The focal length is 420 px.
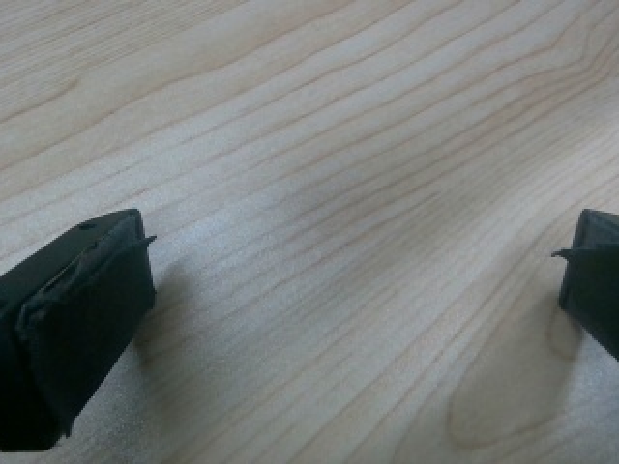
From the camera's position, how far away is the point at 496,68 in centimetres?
11.9

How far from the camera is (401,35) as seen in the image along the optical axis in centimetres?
12.4

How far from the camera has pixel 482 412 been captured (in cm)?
8.5

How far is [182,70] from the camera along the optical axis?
12.0 cm

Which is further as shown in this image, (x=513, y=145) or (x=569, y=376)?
(x=513, y=145)

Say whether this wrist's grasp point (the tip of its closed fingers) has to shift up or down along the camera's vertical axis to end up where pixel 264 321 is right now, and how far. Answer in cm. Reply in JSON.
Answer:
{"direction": "down", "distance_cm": 1.8}

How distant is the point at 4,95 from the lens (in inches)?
4.61

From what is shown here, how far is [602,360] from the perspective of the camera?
8.9 cm

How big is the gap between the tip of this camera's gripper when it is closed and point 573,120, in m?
0.067

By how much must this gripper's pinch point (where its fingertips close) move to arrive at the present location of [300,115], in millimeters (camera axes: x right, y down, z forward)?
(-16, -34, 2)

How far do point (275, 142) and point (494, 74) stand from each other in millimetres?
66

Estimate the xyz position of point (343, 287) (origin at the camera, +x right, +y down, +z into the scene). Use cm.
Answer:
(0.8, 1.3, 9.6)

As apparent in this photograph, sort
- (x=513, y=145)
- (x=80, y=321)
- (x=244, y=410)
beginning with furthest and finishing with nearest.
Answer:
(x=513, y=145), (x=244, y=410), (x=80, y=321)

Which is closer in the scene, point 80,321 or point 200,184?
point 80,321

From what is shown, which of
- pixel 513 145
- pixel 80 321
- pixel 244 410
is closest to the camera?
pixel 80 321

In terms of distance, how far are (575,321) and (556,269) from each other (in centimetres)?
1.2

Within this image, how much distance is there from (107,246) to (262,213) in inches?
1.52

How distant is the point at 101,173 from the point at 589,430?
0.126 metres

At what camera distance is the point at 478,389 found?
0.087m

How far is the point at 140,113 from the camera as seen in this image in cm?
11.4

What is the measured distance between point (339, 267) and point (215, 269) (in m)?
0.029

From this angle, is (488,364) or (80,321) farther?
(488,364)

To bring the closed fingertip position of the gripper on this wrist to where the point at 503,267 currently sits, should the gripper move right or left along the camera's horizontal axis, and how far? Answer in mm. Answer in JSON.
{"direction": "right", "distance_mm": 32}

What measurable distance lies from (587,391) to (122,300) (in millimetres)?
95

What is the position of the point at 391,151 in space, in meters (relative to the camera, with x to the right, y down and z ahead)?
(0.021, -0.021, 0.109)

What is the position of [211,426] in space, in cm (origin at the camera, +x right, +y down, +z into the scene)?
(-2.0, 3.9, 8.6)

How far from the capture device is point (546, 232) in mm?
100
